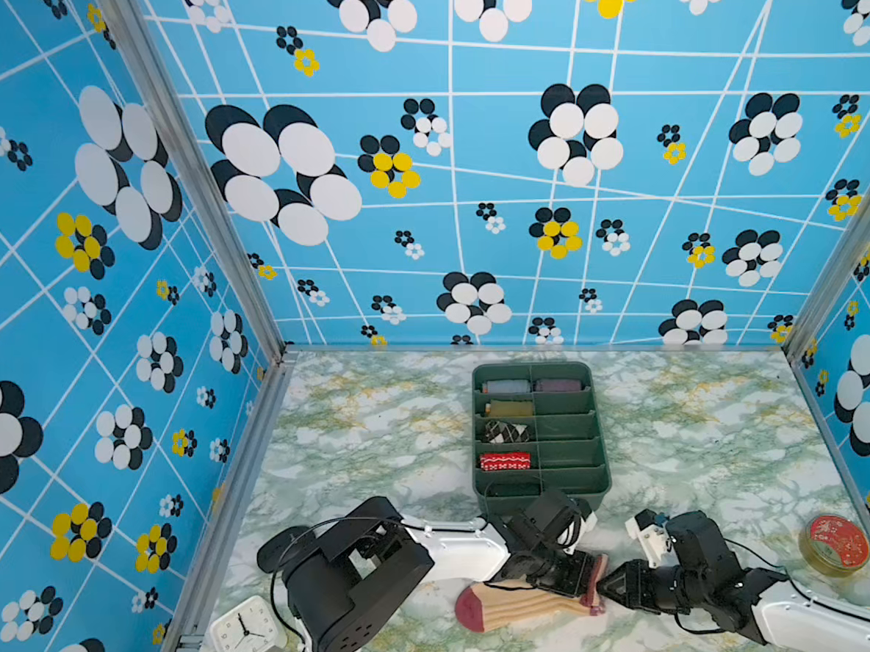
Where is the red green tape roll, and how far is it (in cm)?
(839, 540), 89.5 cm
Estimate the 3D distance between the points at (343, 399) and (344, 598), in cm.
70.1
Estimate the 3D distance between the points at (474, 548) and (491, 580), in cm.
9.2
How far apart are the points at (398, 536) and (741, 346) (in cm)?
101.1
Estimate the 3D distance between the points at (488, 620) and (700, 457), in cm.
50.7
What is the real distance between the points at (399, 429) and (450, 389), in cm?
14.2
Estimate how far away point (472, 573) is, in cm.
63.3
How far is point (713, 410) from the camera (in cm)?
111.6
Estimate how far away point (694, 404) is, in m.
1.123
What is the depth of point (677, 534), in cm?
71.1
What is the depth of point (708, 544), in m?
0.690
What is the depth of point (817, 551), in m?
0.884
